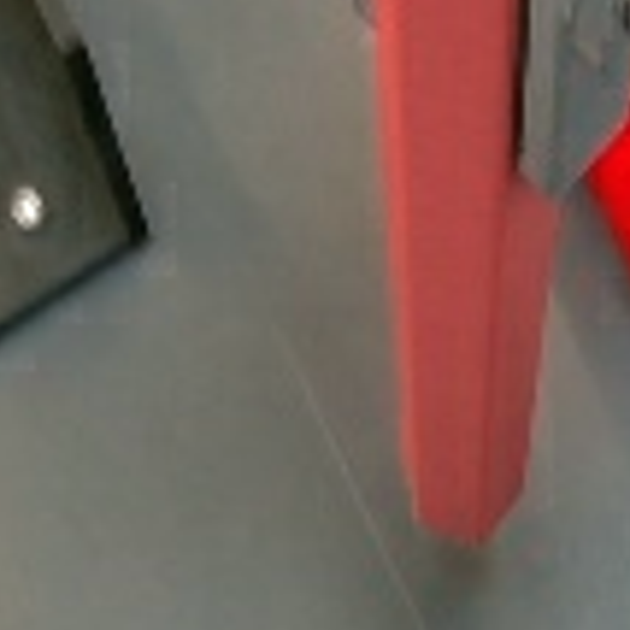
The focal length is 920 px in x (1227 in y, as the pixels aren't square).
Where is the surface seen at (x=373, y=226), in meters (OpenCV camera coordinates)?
(0.021, -0.023, 0.316)

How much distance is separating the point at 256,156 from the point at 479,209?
18.7 cm

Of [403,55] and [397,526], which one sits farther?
[397,526]

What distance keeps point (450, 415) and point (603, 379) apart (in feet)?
0.34

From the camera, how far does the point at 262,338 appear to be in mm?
304

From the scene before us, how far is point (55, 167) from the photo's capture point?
332 mm

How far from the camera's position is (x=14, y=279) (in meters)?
0.32

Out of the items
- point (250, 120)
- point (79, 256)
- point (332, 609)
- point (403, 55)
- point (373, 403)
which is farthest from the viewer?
point (250, 120)

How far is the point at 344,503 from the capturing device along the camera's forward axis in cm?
28.0

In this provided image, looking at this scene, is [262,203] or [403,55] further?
[262,203]

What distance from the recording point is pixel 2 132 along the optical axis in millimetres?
340

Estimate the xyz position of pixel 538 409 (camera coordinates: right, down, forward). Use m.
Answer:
(0.070, 0.022, 0.283)

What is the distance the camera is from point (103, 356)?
308 millimetres

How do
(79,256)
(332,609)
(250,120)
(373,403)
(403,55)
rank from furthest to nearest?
(250,120)
(79,256)
(373,403)
(332,609)
(403,55)

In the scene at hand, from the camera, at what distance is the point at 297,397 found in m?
0.29

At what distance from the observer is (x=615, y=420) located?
0.913 ft

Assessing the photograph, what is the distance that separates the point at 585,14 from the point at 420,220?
0.05m

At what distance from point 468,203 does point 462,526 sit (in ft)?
0.32

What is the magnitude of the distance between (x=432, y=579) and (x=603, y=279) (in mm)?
95

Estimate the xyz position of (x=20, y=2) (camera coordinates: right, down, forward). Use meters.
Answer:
(-0.112, -0.090, 0.364)

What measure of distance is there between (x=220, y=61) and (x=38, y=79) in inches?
2.58

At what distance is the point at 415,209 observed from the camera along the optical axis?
0.527ft
